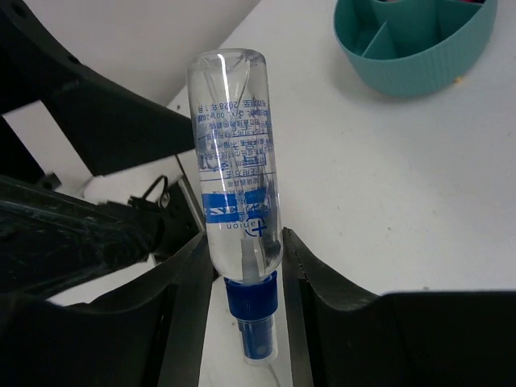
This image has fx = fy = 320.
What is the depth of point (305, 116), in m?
0.452
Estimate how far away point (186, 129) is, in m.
0.178
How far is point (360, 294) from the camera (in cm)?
7.3
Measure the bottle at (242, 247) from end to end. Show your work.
Real size ≈ 13.4 cm
Endpoints: (224, 49), (254, 364)
Apparent size = √((254 - 224)² + (364 - 49)²) = 316 px
